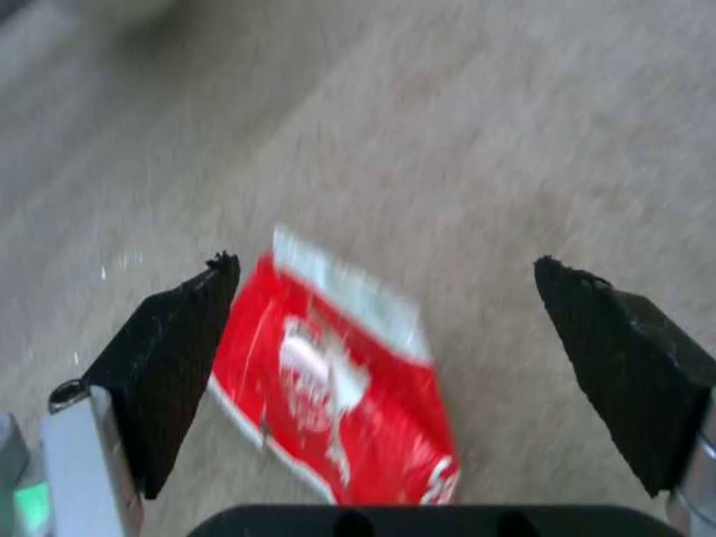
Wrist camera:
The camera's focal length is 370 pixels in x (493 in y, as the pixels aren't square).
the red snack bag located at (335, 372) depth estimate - 7.3 in
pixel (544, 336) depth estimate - 8.4 in
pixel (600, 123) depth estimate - 10.2 in
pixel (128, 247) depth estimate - 12.5 in
